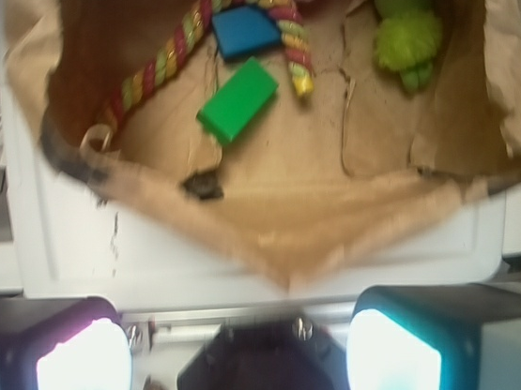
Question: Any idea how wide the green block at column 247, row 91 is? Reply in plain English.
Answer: Side to side, the width of the green block at column 247, row 91 is about 3.1 cm.

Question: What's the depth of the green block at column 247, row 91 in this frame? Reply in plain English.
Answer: The distance between the camera and the green block at column 247, row 91 comes out to 23.2 cm.

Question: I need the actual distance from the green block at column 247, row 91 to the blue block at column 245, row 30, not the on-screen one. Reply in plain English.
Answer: The real-world distance between the green block at column 247, row 91 and the blue block at column 245, row 30 is approximately 4.7 cm.

